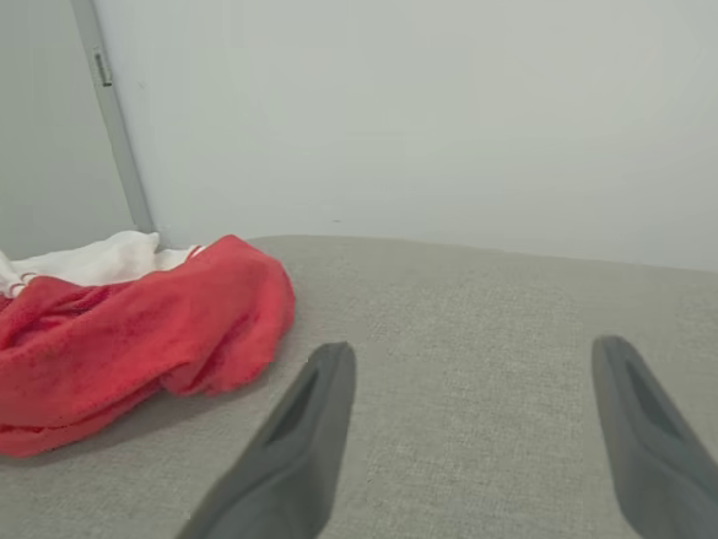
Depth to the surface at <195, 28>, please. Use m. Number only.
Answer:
0.751
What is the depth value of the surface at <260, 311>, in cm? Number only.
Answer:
37.0
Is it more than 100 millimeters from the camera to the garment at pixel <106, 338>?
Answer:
Yes.
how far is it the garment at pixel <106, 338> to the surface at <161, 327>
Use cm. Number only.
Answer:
2.4
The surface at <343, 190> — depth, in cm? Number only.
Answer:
76.0
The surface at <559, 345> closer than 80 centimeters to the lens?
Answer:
Yes.
